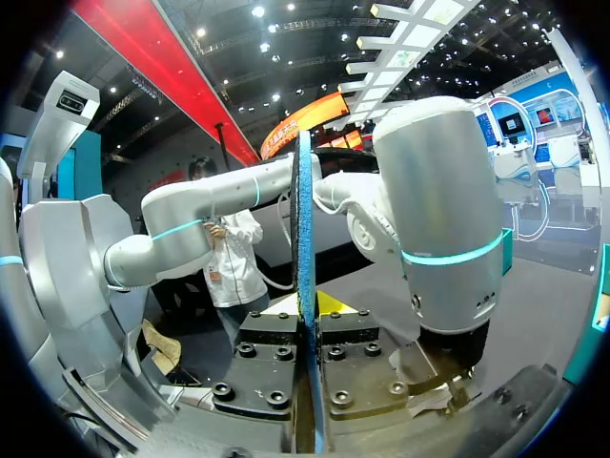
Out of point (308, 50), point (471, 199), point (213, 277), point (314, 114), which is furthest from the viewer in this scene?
point (314, 114)

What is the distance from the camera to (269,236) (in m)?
2.68

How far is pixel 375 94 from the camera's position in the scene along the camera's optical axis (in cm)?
596.9

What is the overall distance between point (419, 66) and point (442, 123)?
25.858 ft

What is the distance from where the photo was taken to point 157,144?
16.306 ft

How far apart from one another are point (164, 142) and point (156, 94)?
6.346 ft

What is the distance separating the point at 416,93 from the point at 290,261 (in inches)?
289.78

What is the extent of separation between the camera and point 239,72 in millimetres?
4191

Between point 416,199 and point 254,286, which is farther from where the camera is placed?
point 254,286

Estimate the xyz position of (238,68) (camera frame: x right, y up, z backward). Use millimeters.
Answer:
(-1876, 4030, -4023)

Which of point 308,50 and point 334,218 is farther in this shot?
point 308,50

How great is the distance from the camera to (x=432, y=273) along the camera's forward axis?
4.75 inches

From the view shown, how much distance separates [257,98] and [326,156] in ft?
14.16

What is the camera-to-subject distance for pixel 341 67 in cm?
484.1

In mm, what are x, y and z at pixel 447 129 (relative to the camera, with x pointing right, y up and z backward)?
(83, 55, -92)

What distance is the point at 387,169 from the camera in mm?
138

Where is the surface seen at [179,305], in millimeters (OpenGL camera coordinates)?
(-2249, -1487, -2755)

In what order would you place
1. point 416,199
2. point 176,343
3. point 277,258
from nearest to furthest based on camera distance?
point 416,199, point 176,343, point 277,258

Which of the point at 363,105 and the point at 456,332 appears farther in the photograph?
the point at 363,105

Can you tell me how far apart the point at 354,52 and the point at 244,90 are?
3.43 metres

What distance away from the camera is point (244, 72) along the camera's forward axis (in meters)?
4.22

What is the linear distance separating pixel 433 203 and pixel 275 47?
226.74 inches

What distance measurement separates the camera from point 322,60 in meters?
4.49
